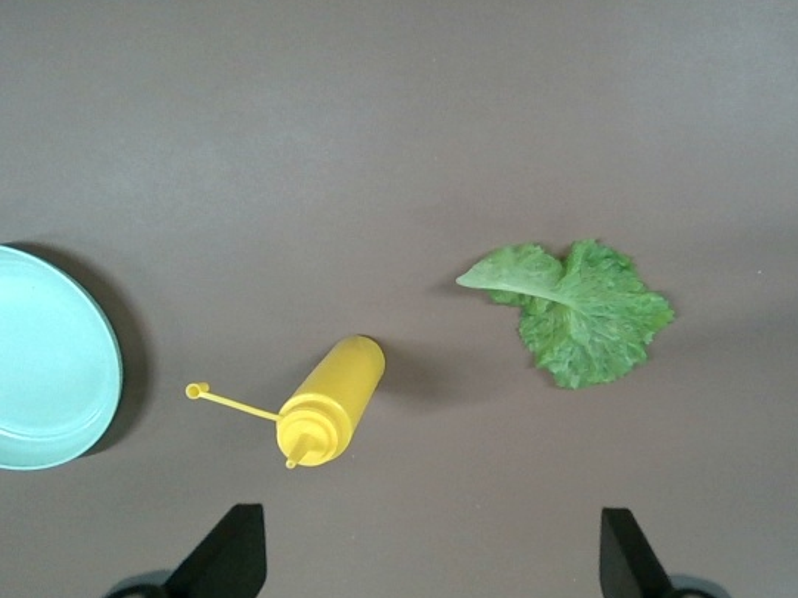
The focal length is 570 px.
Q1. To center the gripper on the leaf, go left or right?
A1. right

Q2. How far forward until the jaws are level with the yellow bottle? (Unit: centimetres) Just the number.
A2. 18.2

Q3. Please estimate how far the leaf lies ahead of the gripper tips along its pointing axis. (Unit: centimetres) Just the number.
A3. 29.8

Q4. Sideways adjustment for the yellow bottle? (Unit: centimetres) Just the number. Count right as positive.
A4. -8.4

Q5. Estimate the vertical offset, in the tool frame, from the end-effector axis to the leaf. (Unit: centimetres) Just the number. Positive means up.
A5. +2.1

